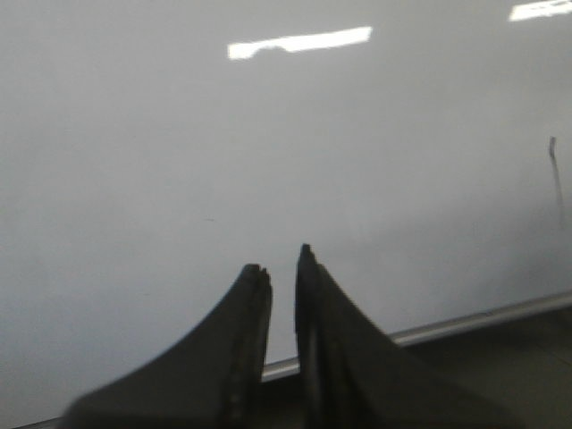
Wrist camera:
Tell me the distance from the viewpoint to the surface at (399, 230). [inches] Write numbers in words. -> Sixteen inches.
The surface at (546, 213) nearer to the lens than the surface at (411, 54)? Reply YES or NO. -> NO.
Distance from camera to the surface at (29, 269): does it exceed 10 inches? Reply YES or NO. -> YES.
